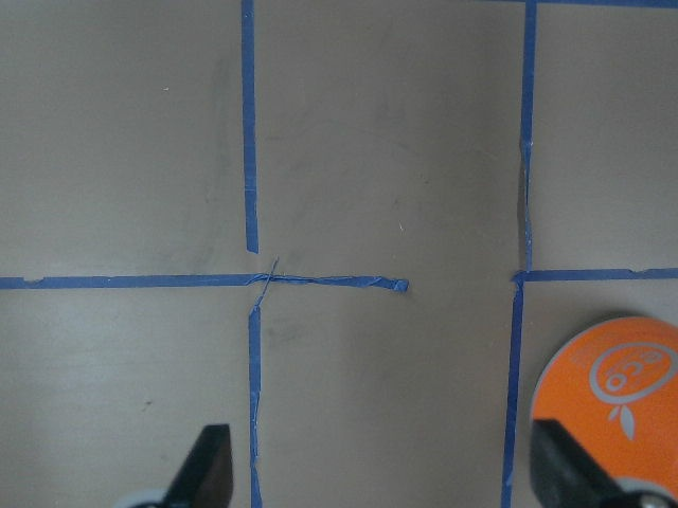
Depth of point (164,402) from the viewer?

About 42.5 cm.

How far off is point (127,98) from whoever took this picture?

About 39.3 cm.

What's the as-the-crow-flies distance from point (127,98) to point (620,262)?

About 44.7 cm.

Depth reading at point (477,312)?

About 43.9 cm.

